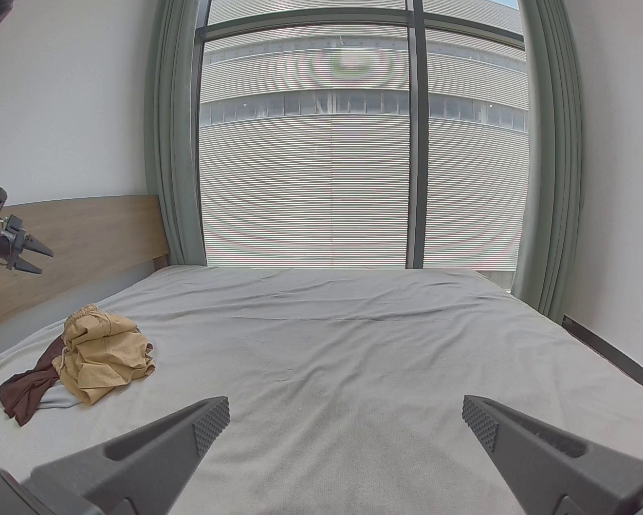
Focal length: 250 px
In camera coordinates, the spot at (378, 106) has a depth of 1.43 m.
In this image, the depth of the spot at (196, 196) is roughly 1.53 m.
The actual distance between the spot at (275, 215) and the spot at (349, 152) is close to 0.61 m.
The camera sees the spot at (349, 152) at a depth of 1.50 m.
